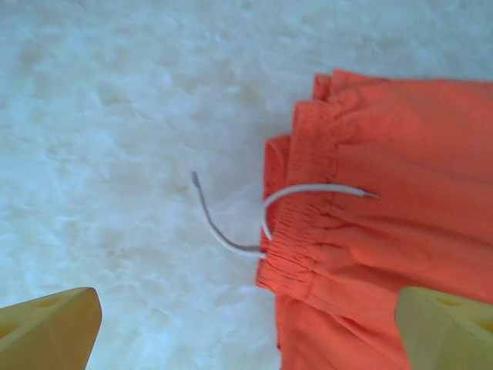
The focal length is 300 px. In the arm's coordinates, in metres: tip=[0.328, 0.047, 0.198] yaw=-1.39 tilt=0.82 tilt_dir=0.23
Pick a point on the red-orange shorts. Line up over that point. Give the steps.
Red-orange shorts: at (385, 232)
Spot straight below the gripper: (257, 304)
Gap right in the picture ~ 0.104 m
Gap up in the picture ~ 0.053 m
Picture right, in the arm's axes = (cos(yaw), sin(yaw)) = (cos(-1.39), sin(-1.39)) = (0.180, -0.984)
Picture up, in the arm's axes = (-sin(yaw), cos(yaw)) = (0.984, 0.180)
Move = gap right * picture right + gap up * picture up = 0.104 * (0.180, -0.984) + 0.053 * (0.984, 0.180) = (0.071, -0.093) m
Target = tip + move = (0.328, 0.047) + (0.071, -0.093) = (0.399, -0.046) m
Distance to move = sqrt(0.071**2 + (-0.093)**2) = 0.117 m
Lined up to begin with (within 0.02 m)? 0.117 >= 0.02, so no
